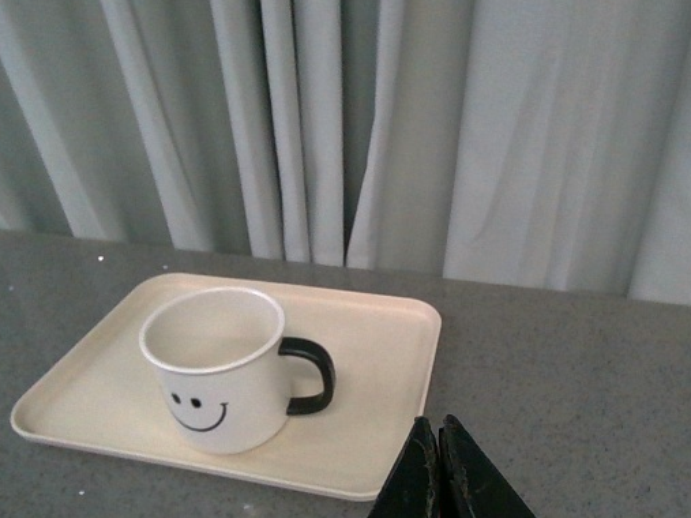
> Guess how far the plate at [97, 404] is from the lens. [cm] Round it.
The camera is 43 centimetres from the plate at [97, 404].
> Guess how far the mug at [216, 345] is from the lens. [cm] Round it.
The camera is 41 centimetres from the mug at [216, 345].
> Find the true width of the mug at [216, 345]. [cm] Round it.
9 centimetres
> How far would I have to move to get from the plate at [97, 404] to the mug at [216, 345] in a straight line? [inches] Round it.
Close to 5 inches.
